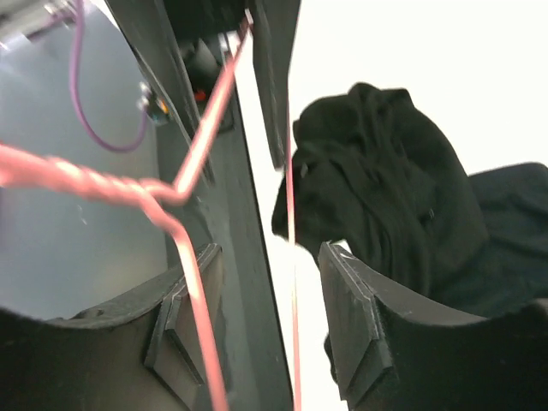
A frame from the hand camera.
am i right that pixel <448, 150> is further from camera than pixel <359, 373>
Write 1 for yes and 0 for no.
1
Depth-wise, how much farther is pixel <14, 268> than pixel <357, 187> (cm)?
22 centimeters
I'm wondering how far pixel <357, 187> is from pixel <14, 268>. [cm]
54 centimeters
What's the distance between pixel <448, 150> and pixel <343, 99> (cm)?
12 centimeters
